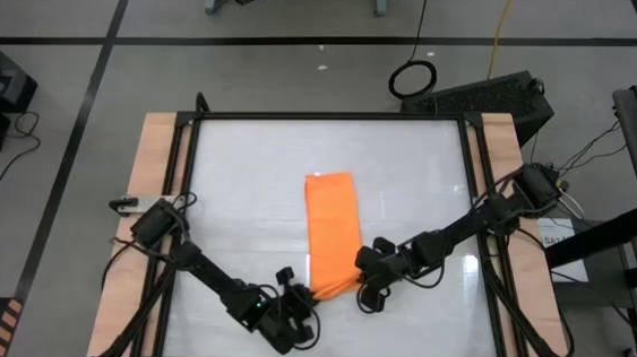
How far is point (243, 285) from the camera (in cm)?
76.0
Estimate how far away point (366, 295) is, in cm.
83.9
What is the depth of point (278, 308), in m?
0.830
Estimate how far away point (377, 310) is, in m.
0.842
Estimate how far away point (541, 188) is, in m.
0.657
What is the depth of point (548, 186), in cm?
65.4
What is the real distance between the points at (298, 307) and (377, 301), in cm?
18.5
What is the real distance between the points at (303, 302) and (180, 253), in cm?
31.0
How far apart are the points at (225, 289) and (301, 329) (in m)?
0.230
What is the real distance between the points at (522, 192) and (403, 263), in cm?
27.6
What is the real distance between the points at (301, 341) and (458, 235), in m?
0.439
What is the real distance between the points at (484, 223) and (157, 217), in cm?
61.5
